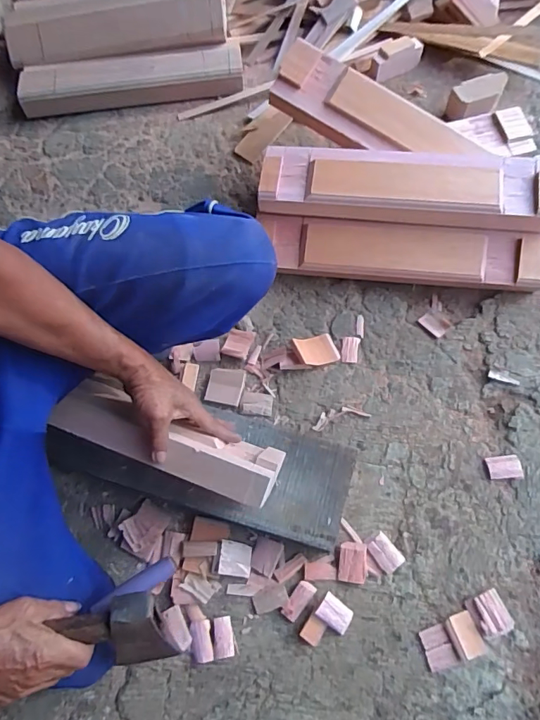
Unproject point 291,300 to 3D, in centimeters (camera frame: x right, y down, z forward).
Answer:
(3.8, -10.9, 85.7)

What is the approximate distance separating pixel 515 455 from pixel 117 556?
0.625m

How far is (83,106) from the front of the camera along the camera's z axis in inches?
41.23

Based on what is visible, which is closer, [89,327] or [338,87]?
[89,327]

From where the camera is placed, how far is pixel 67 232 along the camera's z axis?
0.494m

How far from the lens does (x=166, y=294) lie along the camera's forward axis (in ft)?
1.691

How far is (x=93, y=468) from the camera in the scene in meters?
0.677

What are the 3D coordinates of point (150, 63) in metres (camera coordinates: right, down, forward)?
(-0.266, -0.652, 1.039)

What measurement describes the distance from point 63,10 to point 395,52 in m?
0.736

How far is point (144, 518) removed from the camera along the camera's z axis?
0.677 meters

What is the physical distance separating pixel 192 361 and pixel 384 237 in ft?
1.309

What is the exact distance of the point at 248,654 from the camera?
61.7 centimetres

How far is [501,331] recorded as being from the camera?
0.815 m

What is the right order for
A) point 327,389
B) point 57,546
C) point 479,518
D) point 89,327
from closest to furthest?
point 89,327 → point 57,546 → point 479,518 → point 327,389

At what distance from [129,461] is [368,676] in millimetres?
441

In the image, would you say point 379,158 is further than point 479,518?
Yes

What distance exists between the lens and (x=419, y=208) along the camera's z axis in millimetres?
787

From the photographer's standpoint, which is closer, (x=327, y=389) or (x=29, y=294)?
(x=29, y=294)

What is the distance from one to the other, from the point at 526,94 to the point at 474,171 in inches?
16.53

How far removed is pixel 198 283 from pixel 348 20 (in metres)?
0.899

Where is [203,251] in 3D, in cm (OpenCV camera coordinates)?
(-7.3, -11.9, 51.2)

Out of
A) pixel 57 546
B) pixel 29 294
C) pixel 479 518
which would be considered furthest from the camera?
pixel 479 518

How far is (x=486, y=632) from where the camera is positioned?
61.2 cm
